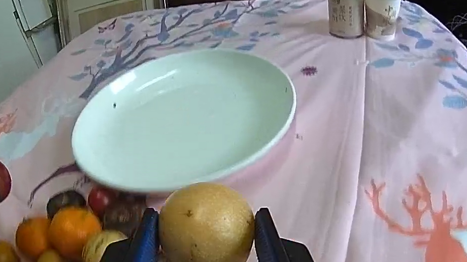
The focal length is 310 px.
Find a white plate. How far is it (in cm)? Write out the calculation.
Position in the image: (193, 116)
Opposite edges: (72, 147), (294, 92)
Apparent size = √((294 - 72)² + (147 - 92)²) = 229 px
Actual size ≈ 25.2 cm
Depth = focal length · actual size / apparent size = 310 · 25.2 / 229 = 34.1 cm
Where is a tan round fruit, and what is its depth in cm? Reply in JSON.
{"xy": [204, 221], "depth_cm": 10.1}
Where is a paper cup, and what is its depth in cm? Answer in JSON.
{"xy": [383, 1], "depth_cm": 40.6}
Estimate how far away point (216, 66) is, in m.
0.422
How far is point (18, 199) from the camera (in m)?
0.318
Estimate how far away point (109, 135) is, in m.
0.370
